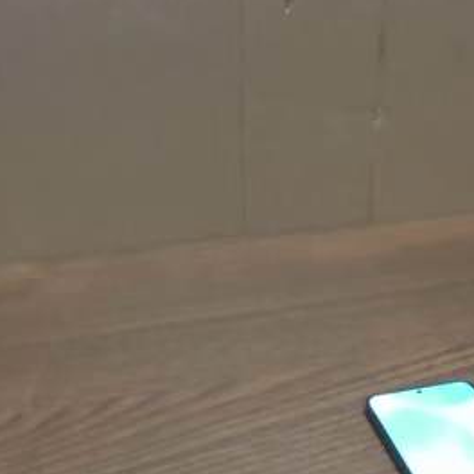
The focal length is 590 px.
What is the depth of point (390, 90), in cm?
59.8
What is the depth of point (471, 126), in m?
0.636
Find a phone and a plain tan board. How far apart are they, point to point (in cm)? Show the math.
Phone: pixel (473, 469), depth ~ 31.9 cm
Plain tan board: pixel (313, 61), depth ~ 56.7 cm
Offset in the image plane ~ 33.7 cm
Depth offset = 56.7 - 31.9 = 24.8 cm
Distance = sqrt(offset in the image plane**2 + depth offset**2) = sqrt(33.7**2 + 24.8**2) = 41.8 cm
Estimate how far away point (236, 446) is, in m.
0.350
